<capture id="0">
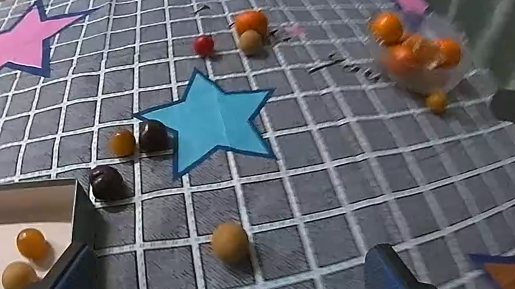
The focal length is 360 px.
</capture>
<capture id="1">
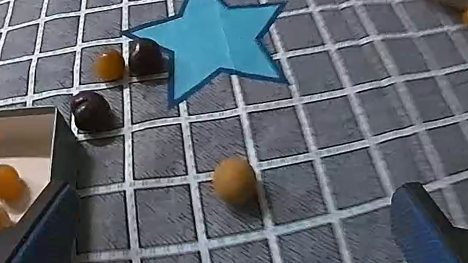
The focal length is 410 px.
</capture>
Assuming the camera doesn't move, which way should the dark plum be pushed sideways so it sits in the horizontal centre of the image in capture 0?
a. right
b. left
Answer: a
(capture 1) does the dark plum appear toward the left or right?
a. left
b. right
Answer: a
